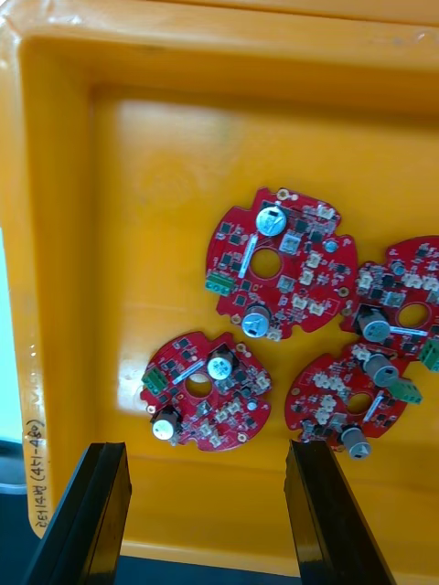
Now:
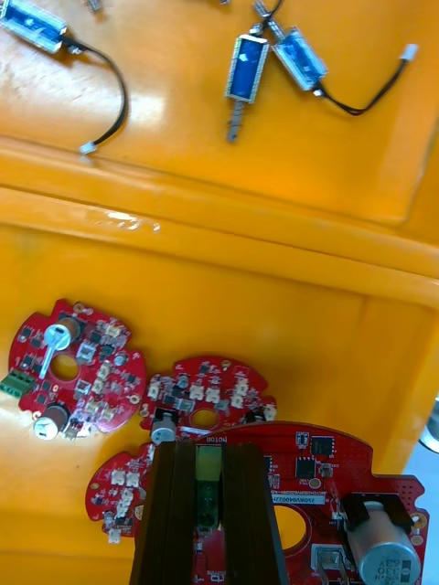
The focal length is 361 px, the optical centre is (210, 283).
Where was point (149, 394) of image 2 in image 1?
[361, 285]
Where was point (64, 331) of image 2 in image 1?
[278, 213]
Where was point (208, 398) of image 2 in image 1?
[427, 286]
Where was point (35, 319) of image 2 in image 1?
[233, 214]
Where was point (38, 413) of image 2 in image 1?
[237, 316]
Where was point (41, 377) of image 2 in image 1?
[241, 276]
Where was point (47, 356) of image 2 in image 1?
[247, 253]
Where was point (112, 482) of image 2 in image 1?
[317, 385]
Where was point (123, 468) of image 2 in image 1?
[325, 372]
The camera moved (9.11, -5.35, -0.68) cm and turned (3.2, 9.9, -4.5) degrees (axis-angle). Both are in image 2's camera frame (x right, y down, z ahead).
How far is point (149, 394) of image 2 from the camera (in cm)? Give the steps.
Same point in image 1: (361, 285)
Lens distortion: small
With the camera's turn undone = (361, 285) rotated by (-3.2, -9.9, 4.5) degrees = (291, 313)
Shift in x = 291 - 149 = 142 px
Pixels from centre = 291 - 210 = 81 px
Depth = (focal length · move right - pixels from centre · move ahead) / shift = (361 · 9.11 - 81 · (-0.68)) / 142 = (3288.71 - (-55.08)) / 142 = 3343.79 / 142 = 23.5 cm
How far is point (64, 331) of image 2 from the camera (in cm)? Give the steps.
Same point in image 1: (278, 213)
Lens distortion: small
With the camera's turn undone = (278, 213) rotated by (-3.2, -9.9, 4.5) degrees = (219, 238)
Shift in x = 219 - 64 = 155 px
Pixels from centre = 219 - 210 = 9 px
Depth = (focal length · move right - pixels from centre · move ahead) / shift = (361 · 9.11 - 9 · (-0.68)) / 155 = (3288.71 - (-6.12)) / 155 = 3294.83 / 155 = 21.3 cm
